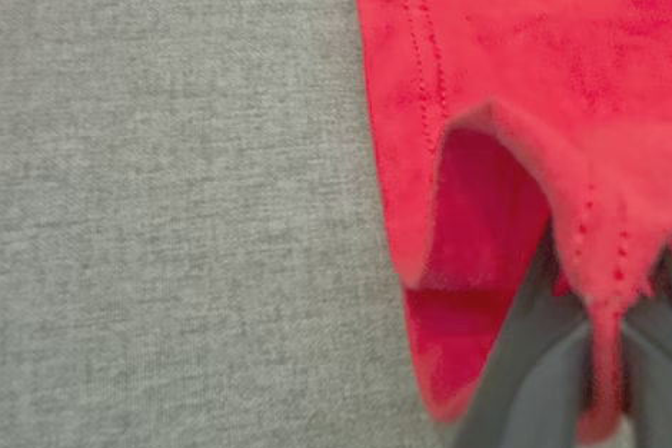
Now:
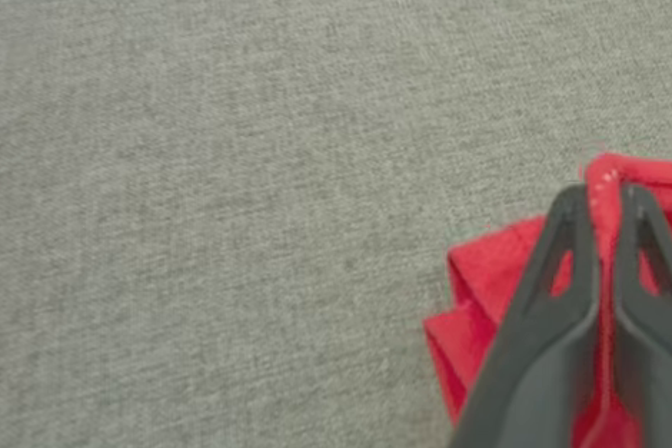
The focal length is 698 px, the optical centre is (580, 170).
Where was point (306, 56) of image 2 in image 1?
out of view
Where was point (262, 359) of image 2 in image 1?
out of view
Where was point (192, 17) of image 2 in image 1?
out of view
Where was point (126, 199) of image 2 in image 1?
out of view
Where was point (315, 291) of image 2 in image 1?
out of view
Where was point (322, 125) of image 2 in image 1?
out of view
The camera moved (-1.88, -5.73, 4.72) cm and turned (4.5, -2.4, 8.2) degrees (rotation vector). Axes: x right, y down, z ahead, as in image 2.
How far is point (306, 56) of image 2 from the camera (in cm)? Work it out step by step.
In image 1: out of view, so can't triangulate
Estimated depth ≈ 17.2 cm
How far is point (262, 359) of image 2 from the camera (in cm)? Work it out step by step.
In image 1: out of view, so can't triangulate
Estimated depth ≈ 12.8 cm
